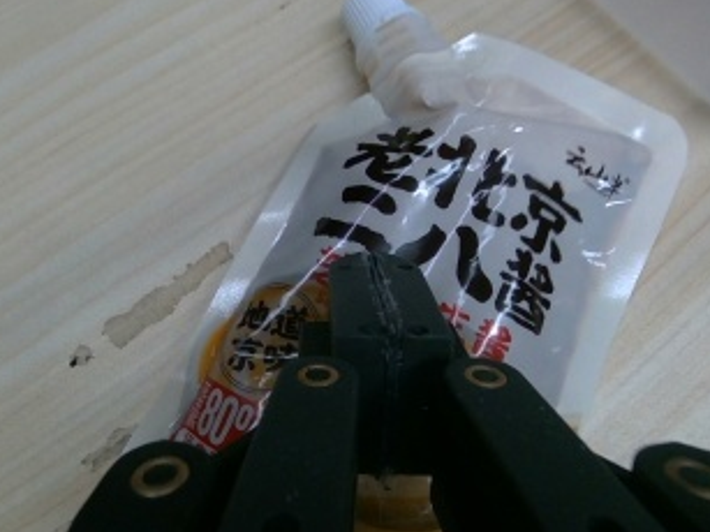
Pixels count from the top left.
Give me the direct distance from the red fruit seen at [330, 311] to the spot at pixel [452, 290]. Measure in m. This image doesn't seem to have a red fruit in it.
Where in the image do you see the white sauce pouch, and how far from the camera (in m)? [482, 195], 0.119 m
